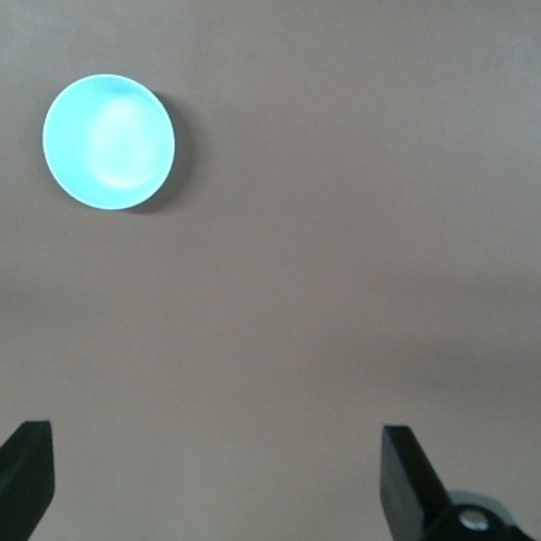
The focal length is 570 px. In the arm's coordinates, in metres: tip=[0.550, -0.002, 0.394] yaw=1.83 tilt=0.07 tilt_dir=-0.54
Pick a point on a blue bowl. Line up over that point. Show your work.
Blue bowl: pixel (111, 140)
Going straight down, the gripper lands at: (264, 228)
Gap right in the picture ≈ -0.146 m
Gap up in the picture ≈ 0.087 m
Picture right, in the arm's axes = (cos(yaw), sin(yaw)) = (cos(1.83), sin(1.83)) = (-0.256, 0.967)
Picture up, in the arm's axes = (-sin(yaw), cos(yaw)) = (-0.967, -0.256)
Move = gap right · picture right + gap up · picture up = -0.146 · (-0.256, 0.967) + 0.087 · (-0.967, -0.256) = (-0.047, -0.163) m
Goal = tip + move = (0.550, -0.002) + (-0.047, -0.163) = (0.503, -0.165) m
Length of the move = √((-0.047)² + (-0.163)²) = 0.170 m
Lined up before moving (within 0.02 m)? 0.170 ≥ 0.02, so no
